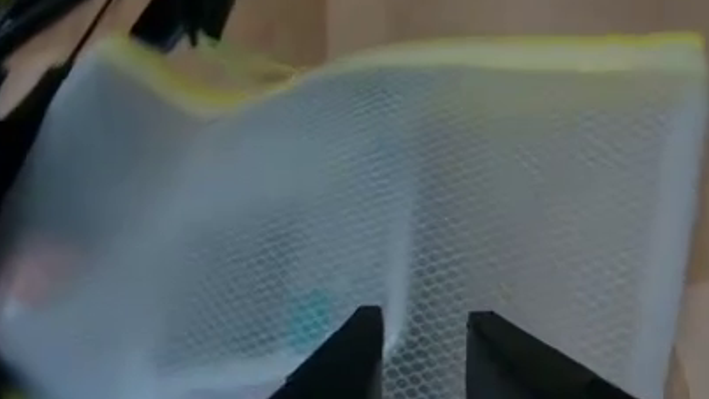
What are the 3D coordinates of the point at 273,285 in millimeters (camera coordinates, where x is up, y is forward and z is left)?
(-35, 226, 32)

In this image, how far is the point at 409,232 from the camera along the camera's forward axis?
0.212 metres

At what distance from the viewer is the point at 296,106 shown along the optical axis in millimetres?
254

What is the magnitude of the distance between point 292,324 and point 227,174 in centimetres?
8.0

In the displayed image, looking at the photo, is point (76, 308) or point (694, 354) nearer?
point (694, 354)

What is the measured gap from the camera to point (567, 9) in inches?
10.63

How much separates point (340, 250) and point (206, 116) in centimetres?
10.5

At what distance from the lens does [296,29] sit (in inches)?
15.10

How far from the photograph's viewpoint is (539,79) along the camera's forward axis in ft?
0.744

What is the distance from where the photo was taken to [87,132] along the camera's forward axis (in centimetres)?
28.5

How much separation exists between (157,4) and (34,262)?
31.1 centimetres

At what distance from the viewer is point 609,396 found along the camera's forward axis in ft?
0.219

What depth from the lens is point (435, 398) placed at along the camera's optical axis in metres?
0.186

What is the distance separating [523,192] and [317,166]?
0.084 m

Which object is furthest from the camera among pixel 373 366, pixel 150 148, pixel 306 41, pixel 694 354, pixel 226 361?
pixel 306 41

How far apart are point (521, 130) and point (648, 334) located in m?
0.086

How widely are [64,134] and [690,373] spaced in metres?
0.287

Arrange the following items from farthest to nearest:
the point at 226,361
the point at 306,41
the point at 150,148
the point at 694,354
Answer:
1. the point at 306,41
2. the point at 150,148
3. the point at 226,361
4. the point at 694,354

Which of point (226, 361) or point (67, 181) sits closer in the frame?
point (226, 361)

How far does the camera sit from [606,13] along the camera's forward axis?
25.7 cm

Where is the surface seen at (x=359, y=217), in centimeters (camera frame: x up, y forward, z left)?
(-0.7, 22.3, -0.2)

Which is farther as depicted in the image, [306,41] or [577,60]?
[306,41]

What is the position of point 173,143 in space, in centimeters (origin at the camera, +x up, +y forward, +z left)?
(2.7, 27.7, 8.8)
